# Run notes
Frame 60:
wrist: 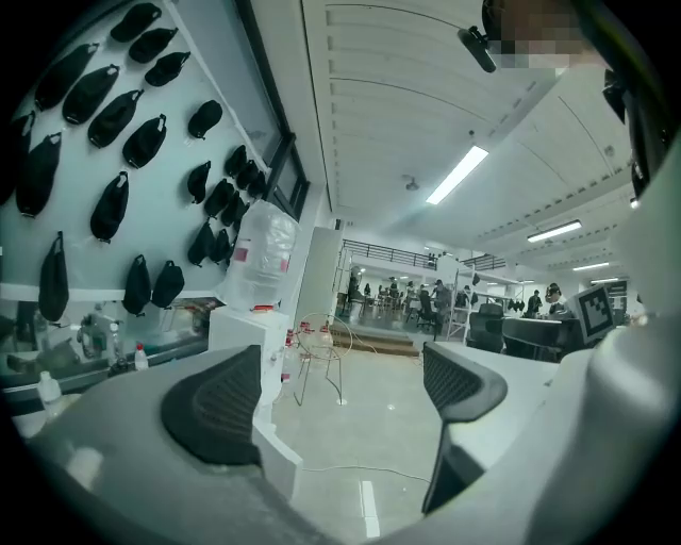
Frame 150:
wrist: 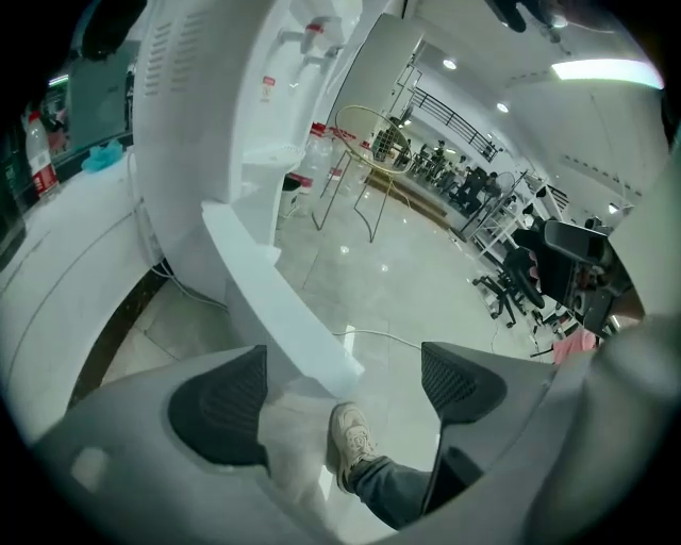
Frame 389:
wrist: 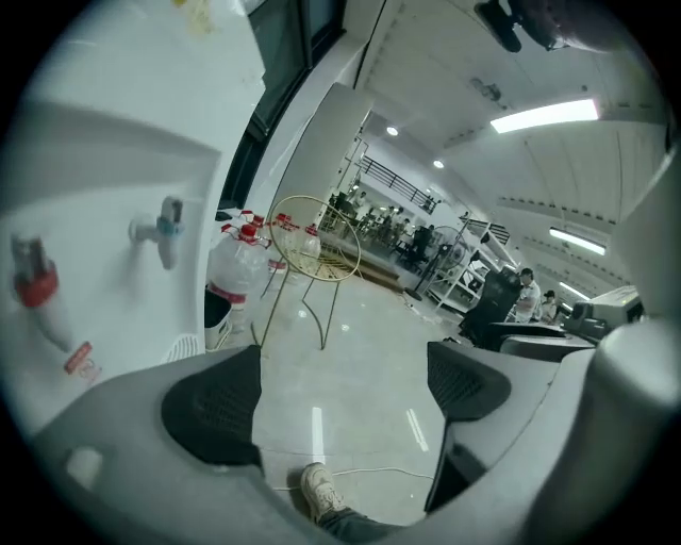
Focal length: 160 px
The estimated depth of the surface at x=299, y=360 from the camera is 0.76m.
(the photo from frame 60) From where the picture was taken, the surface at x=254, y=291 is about 0.62m away.
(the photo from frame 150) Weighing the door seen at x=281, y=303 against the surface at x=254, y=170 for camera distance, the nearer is the door seen at x=281, y=303.
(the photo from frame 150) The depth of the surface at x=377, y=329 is 0.64m.
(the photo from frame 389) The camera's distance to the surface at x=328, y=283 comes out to 1.73m.
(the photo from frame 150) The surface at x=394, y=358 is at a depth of 0.58m.
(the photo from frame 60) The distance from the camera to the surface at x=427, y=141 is 1.50m.
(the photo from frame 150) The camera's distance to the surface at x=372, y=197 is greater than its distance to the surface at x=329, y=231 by 0.82m.
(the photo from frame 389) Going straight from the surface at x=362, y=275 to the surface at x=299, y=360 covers 1.80m.
